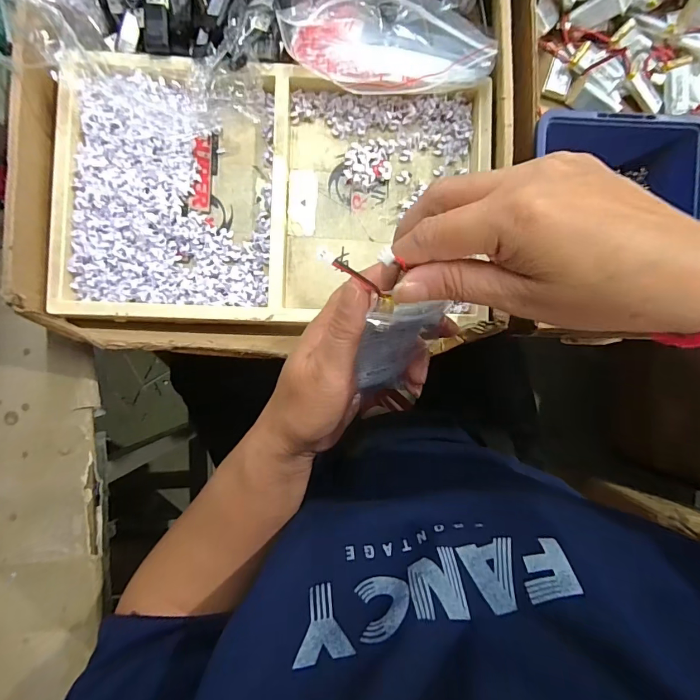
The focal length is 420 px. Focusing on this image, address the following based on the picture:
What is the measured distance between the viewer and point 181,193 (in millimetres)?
324

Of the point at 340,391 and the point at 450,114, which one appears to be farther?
the point at 450,114

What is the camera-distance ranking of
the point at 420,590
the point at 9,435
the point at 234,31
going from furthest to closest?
the point at 9,435
the point at 234,31
the point at 420,590

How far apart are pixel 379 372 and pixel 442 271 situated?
3.97 inches

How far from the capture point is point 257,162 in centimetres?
33.2

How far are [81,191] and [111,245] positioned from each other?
45 mm

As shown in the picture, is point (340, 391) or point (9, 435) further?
point (9, 435)

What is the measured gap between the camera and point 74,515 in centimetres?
32.6

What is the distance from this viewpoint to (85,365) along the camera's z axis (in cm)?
32.8

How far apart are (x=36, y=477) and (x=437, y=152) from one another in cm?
41.2

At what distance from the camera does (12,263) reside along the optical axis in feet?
0.889

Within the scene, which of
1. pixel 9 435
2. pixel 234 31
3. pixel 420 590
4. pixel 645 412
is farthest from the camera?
pixel 645 412

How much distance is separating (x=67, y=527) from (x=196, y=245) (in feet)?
0.794

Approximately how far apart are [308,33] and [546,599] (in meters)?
0.390

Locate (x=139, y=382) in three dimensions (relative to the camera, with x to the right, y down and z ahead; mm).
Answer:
(-538, 82, 1069)

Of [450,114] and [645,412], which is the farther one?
[645,412]

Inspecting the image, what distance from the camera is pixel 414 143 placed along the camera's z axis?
1.105ft

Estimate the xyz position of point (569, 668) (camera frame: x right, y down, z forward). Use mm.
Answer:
(90, 131, 171)

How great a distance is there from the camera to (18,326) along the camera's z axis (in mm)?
327

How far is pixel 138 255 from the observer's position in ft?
1.029

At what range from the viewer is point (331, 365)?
0.726 ft

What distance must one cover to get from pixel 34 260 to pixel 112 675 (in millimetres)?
267

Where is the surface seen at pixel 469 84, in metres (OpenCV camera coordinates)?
(0.088, -0.196, 0.307)
